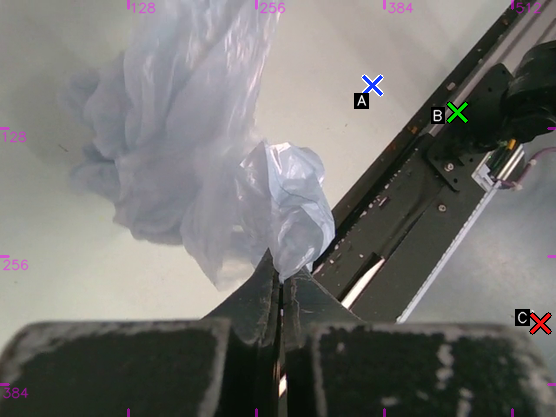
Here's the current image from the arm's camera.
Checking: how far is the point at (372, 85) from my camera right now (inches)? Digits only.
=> 18.3
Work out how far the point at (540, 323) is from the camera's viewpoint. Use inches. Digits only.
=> 20.3
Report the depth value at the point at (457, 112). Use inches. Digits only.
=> 19.5
